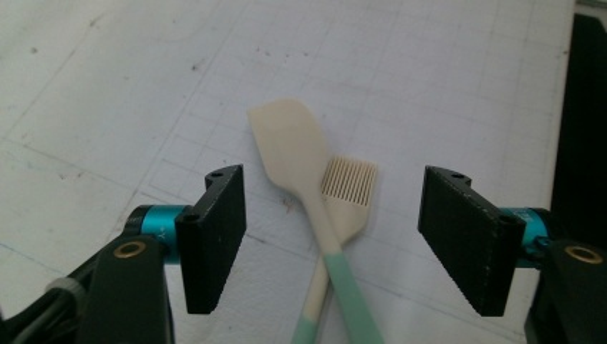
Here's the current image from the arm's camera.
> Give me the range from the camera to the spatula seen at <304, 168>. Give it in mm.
Depth: 190 mm.
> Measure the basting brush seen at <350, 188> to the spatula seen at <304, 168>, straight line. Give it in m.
Around 0.031 m.
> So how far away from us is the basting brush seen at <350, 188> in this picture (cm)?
19.2 cm or so.
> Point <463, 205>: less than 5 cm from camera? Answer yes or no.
no
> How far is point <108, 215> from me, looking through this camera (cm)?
About 20.6 cm from the camera.
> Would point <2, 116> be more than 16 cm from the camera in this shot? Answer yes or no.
yes
